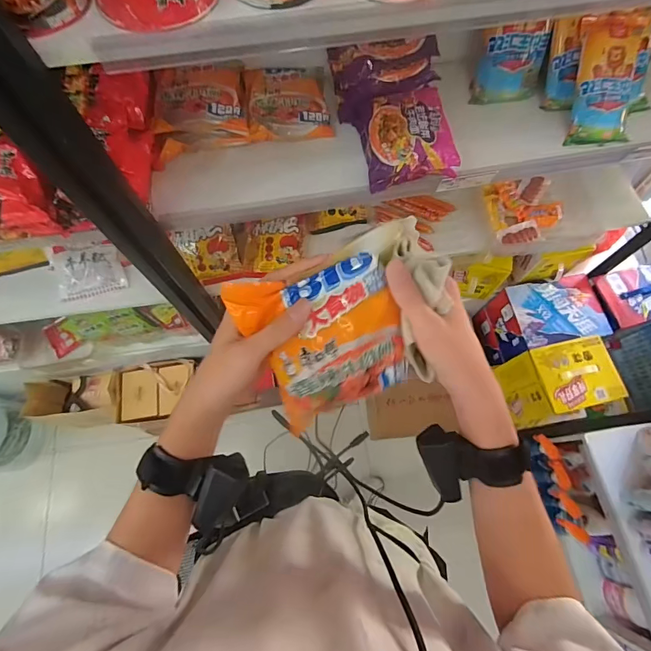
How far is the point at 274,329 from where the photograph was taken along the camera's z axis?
0.33 m

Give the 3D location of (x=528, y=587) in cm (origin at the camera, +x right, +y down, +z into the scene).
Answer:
(17.4, 22.2, 34.6)

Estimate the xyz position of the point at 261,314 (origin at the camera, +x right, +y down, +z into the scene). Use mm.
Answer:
(-53, -10, 334)

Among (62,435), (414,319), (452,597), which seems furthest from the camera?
(62,435)

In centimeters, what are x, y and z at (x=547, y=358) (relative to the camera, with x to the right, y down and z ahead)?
(59.6, 8.5, 105.3)

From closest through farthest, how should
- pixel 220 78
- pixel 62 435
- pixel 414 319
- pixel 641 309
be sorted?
1. pixel 414 319
2. pixel 220 78
3. pixel 641 309
4. pixel 62 435

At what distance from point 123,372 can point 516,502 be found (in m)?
1.30

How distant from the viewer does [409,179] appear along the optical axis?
673mm

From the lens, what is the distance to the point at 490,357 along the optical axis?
4.619 feet

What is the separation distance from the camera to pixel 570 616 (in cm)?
34.4

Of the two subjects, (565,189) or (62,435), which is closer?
(565,189)

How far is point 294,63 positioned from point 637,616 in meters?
1.69

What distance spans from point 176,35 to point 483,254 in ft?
2.53

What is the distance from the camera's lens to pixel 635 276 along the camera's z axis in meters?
1.22

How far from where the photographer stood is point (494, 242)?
96.0cm

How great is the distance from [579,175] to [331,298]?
3.097 feet

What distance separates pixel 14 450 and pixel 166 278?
3.976ft

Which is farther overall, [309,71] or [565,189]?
[565,189]

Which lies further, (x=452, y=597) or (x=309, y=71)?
(x=309, y=71)

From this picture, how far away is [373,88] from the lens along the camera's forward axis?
26.48 inches

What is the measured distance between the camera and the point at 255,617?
31.5cm

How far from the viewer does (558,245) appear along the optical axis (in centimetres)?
98.5

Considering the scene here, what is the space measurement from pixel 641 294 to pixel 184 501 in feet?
4.47
